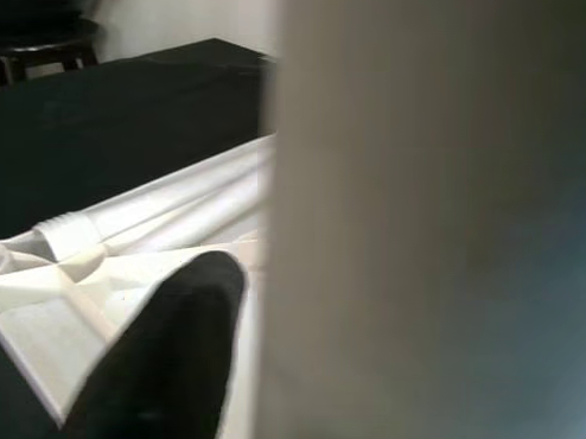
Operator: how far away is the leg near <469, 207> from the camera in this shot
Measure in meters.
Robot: 0.055 m or so.
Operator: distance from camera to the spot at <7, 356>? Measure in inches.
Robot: Somewhere near 12.1 in.
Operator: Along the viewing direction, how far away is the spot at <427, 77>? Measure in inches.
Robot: Estimated at 2.1 in.
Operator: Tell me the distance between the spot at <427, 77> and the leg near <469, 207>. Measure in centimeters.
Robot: The distance is about 1.5 cm.
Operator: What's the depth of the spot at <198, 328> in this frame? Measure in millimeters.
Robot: 77 mm from the camera.
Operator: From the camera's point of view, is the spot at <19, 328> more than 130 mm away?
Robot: yes
